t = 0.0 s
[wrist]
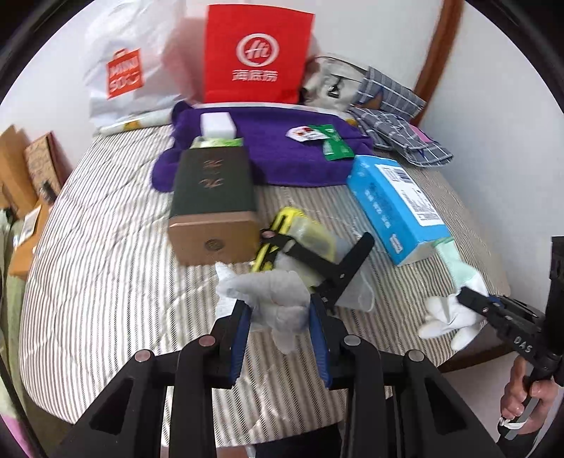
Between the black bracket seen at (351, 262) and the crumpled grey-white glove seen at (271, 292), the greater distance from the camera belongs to the black bracket.
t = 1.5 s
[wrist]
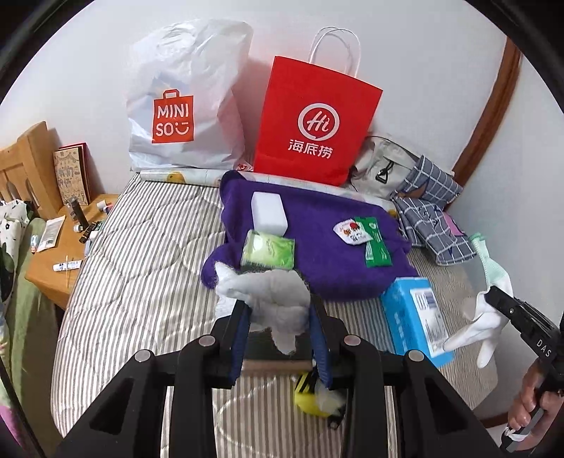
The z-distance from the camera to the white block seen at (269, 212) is 14.0 inches.
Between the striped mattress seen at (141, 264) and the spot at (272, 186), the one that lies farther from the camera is the spot at (272, 186).
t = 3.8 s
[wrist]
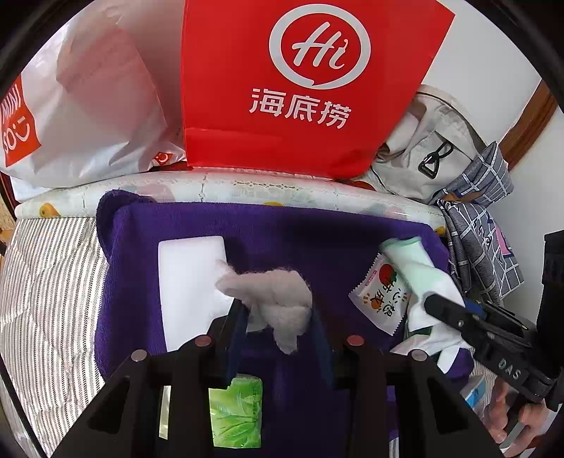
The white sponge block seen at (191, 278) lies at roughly 5.3 inches from the camera.
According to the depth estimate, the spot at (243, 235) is 6.9 inches from the camera.
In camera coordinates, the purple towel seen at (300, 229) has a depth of 7.4 inches.
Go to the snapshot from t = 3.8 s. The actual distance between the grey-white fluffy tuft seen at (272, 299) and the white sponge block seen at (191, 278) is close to 2.3 inches.
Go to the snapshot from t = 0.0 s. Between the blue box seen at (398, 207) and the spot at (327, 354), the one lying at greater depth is the blue box seen at (398, 207).
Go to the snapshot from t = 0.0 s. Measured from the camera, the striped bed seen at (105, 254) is 7.6 inches away.
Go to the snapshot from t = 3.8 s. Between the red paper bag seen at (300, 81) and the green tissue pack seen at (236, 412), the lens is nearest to the green tissue pack.
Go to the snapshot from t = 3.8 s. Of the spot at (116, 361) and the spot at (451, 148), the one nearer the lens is the spot at (116, 361).
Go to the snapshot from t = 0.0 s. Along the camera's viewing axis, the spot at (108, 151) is 11.7 inches out.
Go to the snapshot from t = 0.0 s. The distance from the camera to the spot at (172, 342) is 6.4 inches.
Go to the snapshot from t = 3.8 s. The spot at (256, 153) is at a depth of 8.5 inches.
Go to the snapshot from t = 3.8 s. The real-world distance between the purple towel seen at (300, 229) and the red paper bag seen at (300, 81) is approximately 5.2 inches.
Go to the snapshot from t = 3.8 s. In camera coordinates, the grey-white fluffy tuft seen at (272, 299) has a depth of 4.5 inches.
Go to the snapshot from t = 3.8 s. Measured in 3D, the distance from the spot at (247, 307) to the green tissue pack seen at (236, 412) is 2.8 inches.
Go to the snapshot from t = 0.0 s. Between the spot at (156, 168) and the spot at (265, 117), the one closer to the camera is the spot at (156, 168).
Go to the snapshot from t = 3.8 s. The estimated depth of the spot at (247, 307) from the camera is 4.5 inches.
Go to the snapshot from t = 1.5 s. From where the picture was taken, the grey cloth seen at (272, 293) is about 4.5 inches away.
